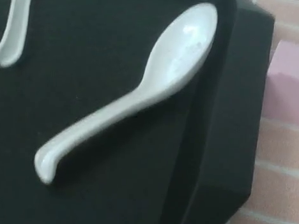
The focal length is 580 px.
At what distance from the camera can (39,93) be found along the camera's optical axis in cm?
35.3

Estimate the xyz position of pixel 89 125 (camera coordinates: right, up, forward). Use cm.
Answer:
(-3.2, -0.7, 31.3)

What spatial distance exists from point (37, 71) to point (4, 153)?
0.07 m

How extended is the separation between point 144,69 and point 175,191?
4.43 inches

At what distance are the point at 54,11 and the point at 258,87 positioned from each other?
166 millimetres

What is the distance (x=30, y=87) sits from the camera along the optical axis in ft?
1.17

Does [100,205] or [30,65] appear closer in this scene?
[100,205]

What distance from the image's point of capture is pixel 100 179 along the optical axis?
31.0 cm

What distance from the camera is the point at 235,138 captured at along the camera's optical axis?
0.30m

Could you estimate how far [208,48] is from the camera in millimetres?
371

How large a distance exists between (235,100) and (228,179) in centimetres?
6.1

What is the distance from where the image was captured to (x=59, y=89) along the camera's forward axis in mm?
359

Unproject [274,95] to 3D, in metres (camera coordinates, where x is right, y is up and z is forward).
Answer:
(0.076, 0.010, 0.365)

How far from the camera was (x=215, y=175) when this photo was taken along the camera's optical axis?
0.28 meters

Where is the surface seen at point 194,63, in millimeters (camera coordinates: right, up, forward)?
(27, 29, 362)

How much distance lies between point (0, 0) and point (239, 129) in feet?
0.69

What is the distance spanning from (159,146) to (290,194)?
0.08 m

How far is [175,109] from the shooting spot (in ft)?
1.18

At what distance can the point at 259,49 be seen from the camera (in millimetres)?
367

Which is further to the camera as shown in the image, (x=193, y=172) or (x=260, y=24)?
(x=260, y=24)
